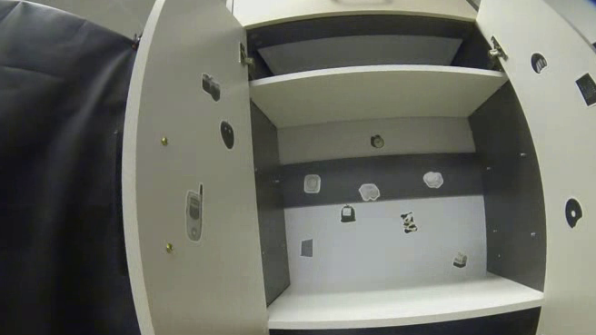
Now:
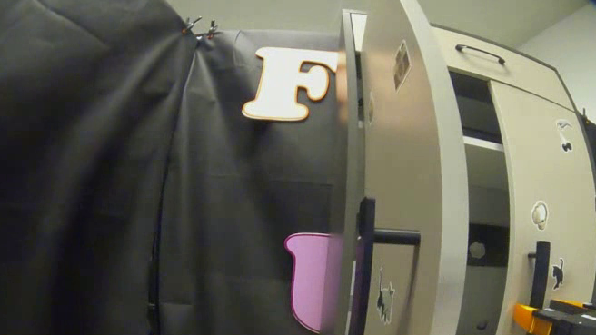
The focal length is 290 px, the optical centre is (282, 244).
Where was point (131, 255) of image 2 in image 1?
[119, 234]
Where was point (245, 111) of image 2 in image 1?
hidden
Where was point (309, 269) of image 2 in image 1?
hidden
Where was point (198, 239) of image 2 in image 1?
hidden
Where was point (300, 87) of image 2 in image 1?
hidden
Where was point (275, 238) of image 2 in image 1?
hidden
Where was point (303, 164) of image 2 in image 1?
hidden
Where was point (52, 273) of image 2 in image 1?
[54, 253]
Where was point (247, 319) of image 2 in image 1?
hidden
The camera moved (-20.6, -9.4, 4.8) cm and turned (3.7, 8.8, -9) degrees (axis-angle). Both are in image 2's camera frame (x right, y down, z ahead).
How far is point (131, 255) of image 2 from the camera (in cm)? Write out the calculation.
Same point in image 1: (119, 234)
Lens distortion: too large to triangulate
Estimated depth ≈ 58.7 cm
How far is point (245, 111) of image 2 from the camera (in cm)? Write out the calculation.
Same point in image 1: hidden, so can't triangulate
Estimated depth ≈ 70.0 cm
